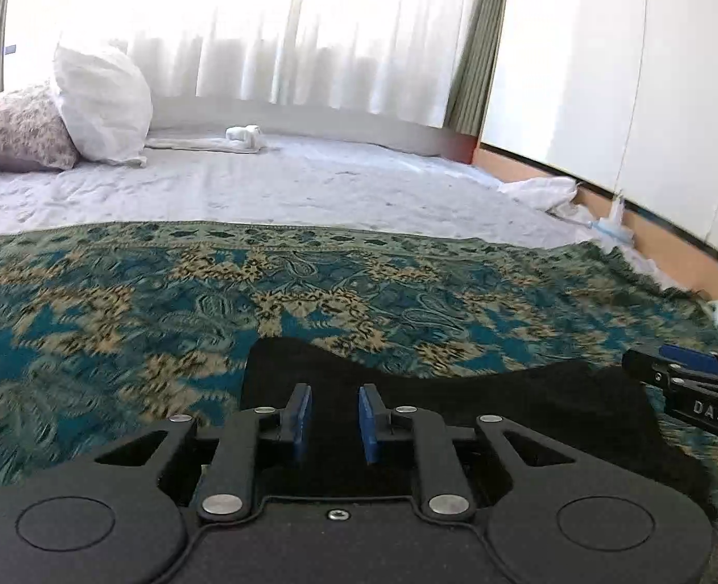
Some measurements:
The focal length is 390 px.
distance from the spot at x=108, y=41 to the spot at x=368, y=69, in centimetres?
111.3 centimetres
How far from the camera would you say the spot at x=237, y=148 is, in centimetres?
105.4 centimetres
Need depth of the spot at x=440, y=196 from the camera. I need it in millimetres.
936 millimetres
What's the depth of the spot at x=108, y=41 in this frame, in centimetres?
104.5 centimetres
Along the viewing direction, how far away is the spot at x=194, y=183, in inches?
27.4 inches
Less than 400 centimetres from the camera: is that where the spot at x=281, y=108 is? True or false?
true
